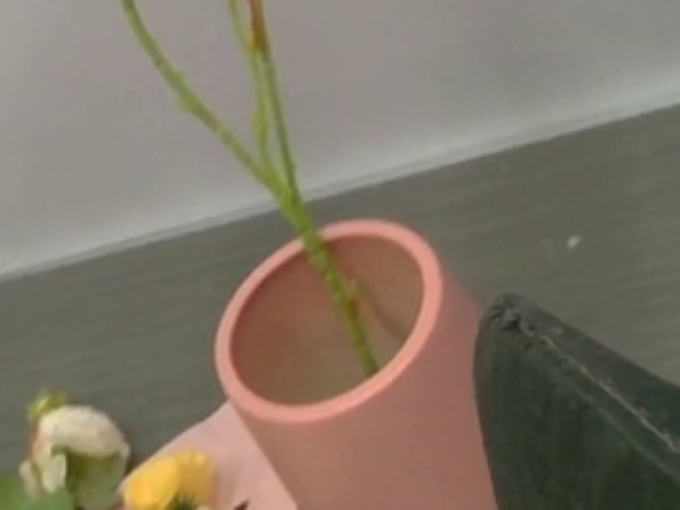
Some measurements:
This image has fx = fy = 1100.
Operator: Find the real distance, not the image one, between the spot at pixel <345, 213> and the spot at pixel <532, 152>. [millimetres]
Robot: They're about 147 millimeters apart.
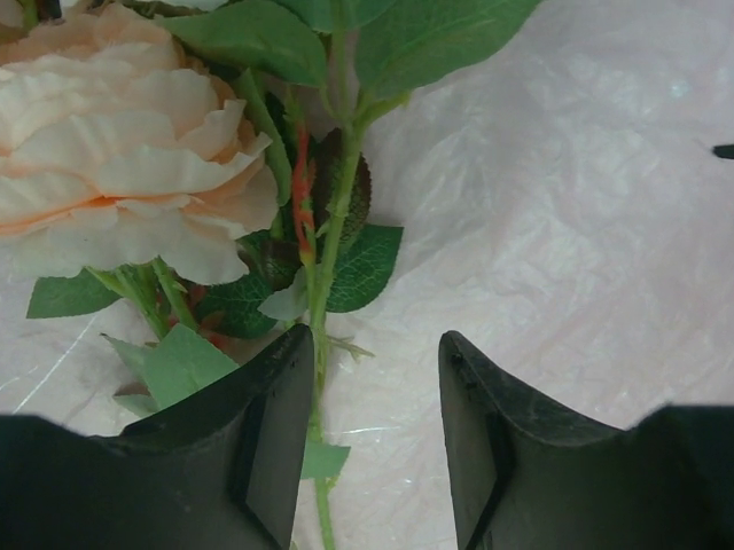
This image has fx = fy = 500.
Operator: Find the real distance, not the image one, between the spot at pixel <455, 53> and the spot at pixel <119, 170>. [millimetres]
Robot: They're about 75 millimeters apart.
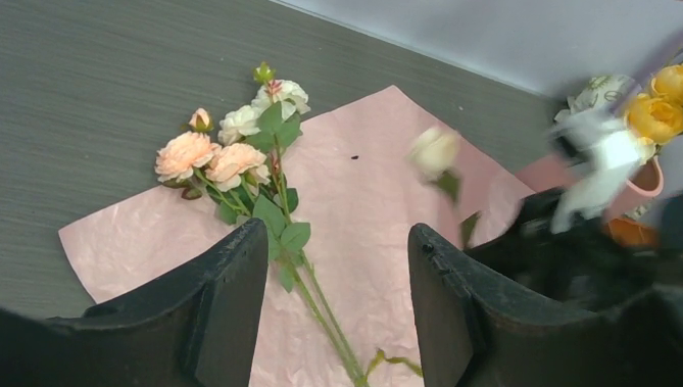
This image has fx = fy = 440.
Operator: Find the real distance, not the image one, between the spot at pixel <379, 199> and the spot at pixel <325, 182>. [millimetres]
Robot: They're about 85 millimeters apart.
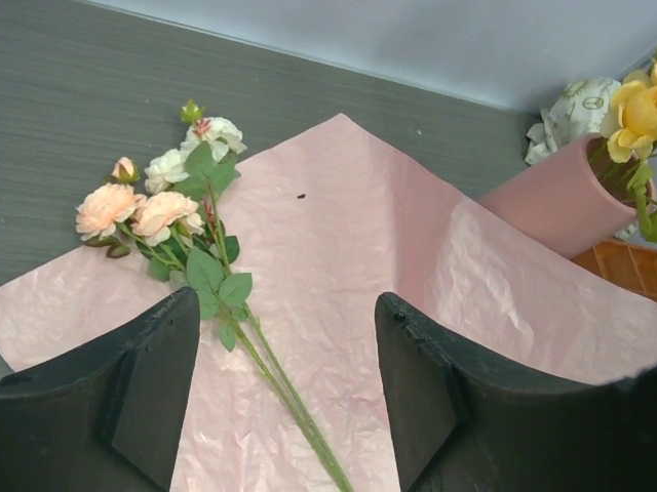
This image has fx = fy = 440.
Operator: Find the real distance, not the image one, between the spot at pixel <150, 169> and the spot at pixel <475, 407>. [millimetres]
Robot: They're about 481 millimeters apart.
